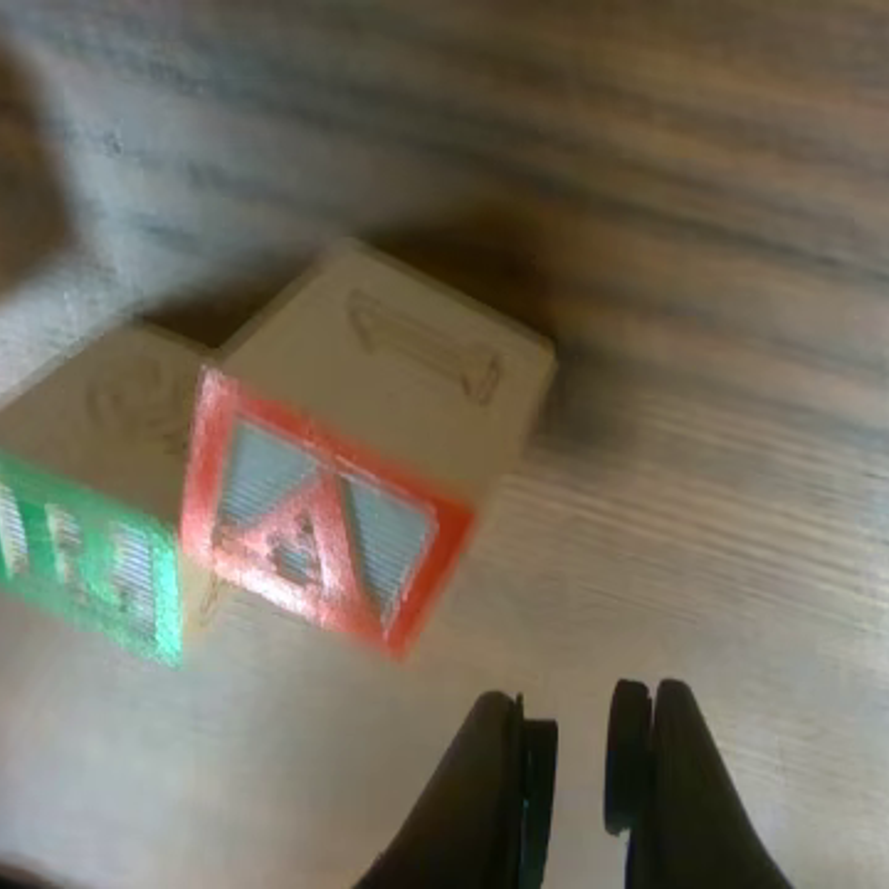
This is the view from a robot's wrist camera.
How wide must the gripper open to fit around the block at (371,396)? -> It's about 30 mm across.
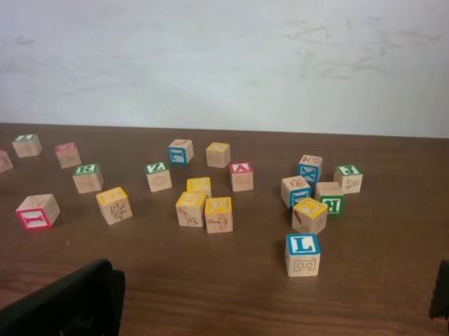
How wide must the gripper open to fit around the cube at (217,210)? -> It's about 30 mm across.
